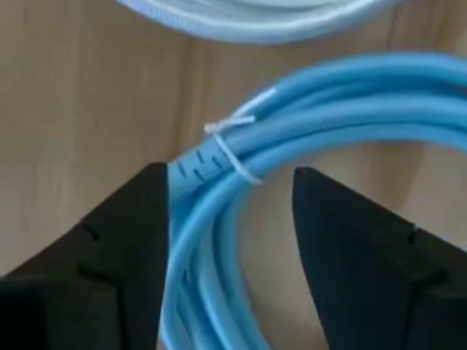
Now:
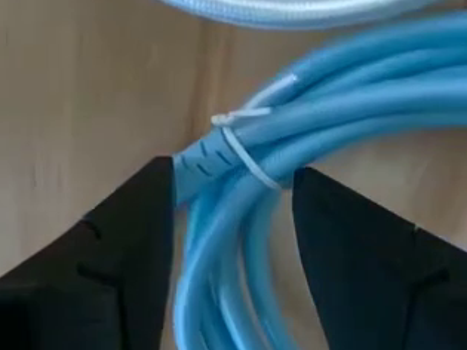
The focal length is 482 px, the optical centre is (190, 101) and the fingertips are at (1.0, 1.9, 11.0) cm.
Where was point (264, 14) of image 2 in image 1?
[239, 32]
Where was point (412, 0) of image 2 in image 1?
[349, 19]
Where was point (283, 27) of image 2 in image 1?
[256, 41]
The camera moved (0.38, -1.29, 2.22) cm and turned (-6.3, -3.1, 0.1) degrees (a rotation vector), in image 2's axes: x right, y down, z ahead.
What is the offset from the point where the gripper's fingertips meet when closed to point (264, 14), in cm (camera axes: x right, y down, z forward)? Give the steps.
Match in image 1: (239, 32)
Lens distortion: small
Without the rotation = (239, 32) rotated by (6.3, 3.1, -0.1) degrees = (267, -24)
Shift in y = -24 − 14 = -38 px
Pixels from centre = -24 − 101 = -125 px
Depth = (focal length × move down − pixels from centre × move ahead) / shift = (482 × (-1.29) − (-125) × 2.22) / (-38) = (-621.78 − (-277.5)) / (-38) = -344.28 / (-38) = 9.1 cm
Right of the camera = (x − centre x) × depth / focal length = (264 − 190) × 9.1 / 482 = 1.4 cm
Down from the camera = (y − centre y) × depth / focal length = (14 − 101) × 9.1 / 482 = -1.6 cm
Offset = (right, down, depth) − fingertips = (1.4, -1.6, 9.1) − (1.0, 1.9, 11.0) = (0.4, -3.5, -1.9) cm
Would the fingertips close on that exact spot? no
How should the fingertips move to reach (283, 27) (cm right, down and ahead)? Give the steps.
Match in image 1: (256, 41)
Lens distortion: small
Without the rotation = (256, 41) rotated by (6.3, 3.1, -0.1) degrees = (284, -15)
Shift in y = -15 − 27 = -42 px
Pixels from centre = -15 − 101 = -116 px
Depth = (focal length × move down − pixels from centre × move ahead) / shift = (482 × (-1.29) − (-116) × 2.22) / (-42) = (-621.78 − (-257.52)) / (-42) = -364.26 / (-42) = 8.7 cm
Right of the camera = (x − centre x) × depth / focal length = (283 − 190) × 8.7 / 482 = 1.7 cm
Down from the camera = (y − centre y) × depth / focal length = (27 − 101) × 8.7 / 482 = -1.3 cm
Offset = (right, down, depth) − fingertips = (1.7, -1.3, 8.7) − (1.0, 1.9, 11.0) = (0.7, -3.2, -2.3) cm
Would the fingertips close on that exact spot? no
